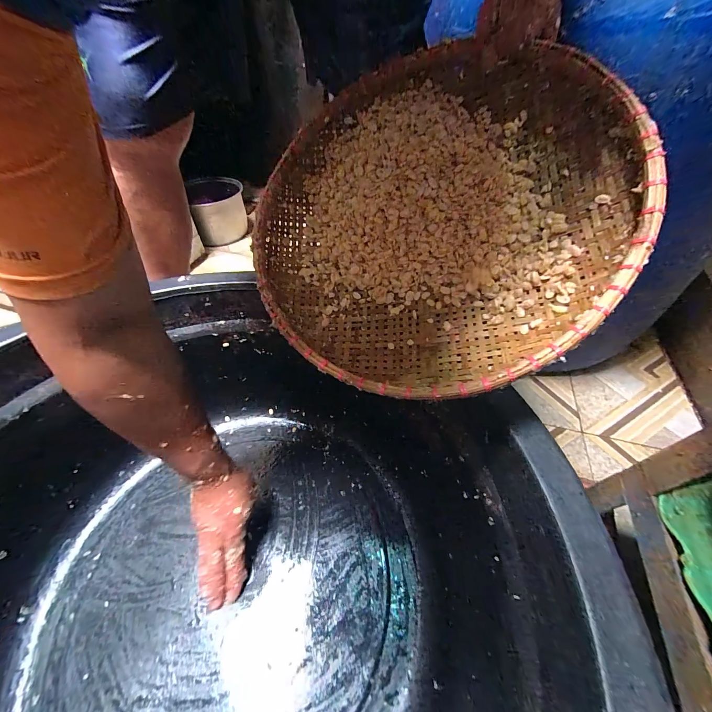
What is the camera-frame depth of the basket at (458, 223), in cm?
30.4
